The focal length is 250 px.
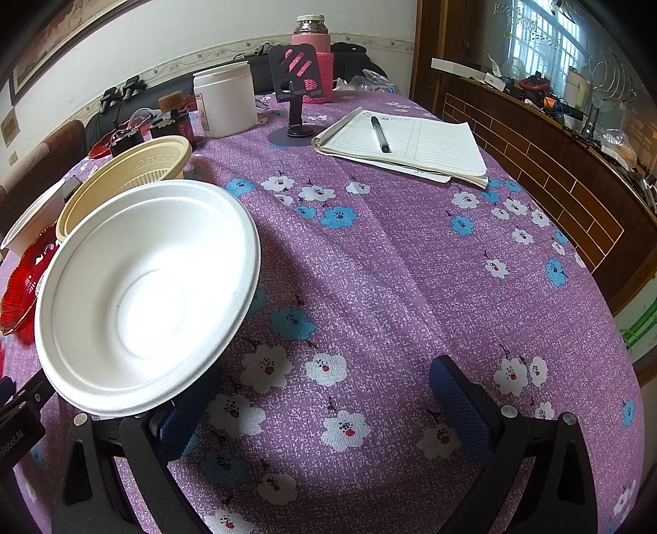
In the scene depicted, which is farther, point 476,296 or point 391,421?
point 476,296

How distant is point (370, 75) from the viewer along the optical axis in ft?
2.68

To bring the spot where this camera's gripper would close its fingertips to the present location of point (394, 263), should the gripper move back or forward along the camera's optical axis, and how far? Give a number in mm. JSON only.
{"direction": "forward", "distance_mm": 22}

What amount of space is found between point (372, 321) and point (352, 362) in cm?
2.4

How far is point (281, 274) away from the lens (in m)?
0.15

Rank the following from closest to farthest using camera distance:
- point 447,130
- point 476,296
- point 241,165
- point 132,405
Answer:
point 132,405 → point 476,296 → point 241,165 → point 447,130

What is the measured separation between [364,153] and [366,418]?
0.742ft

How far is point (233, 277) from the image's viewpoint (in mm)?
96

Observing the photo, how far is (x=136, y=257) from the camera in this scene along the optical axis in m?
0.13

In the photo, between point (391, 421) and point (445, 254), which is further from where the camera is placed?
point (445, 254)

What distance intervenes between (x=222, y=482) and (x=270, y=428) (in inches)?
1.42

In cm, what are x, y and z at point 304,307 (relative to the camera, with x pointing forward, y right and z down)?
(13.3, -1.1, 1.2)

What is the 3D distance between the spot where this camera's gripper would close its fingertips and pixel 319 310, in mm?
23

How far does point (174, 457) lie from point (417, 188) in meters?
0.24

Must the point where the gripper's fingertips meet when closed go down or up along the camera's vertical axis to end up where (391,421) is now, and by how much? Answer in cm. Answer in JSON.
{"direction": "down", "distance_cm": 2.4}

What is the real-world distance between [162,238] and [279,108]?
14.33 inches

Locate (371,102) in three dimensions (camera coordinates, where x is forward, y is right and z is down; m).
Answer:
(0.382, 0.090, -0.343)

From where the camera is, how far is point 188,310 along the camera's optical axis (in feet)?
0.42

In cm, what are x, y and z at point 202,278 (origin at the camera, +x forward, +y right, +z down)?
(13.2, -6.9, -0.3)

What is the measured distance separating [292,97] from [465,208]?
0.22 meters

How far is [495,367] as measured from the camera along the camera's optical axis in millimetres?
109

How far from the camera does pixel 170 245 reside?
13.7 cm

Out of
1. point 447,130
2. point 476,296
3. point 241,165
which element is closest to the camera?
point 476,296

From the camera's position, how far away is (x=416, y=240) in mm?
164

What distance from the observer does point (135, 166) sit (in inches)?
7.54

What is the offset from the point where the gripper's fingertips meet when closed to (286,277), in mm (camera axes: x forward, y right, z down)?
(15, -23, -40)
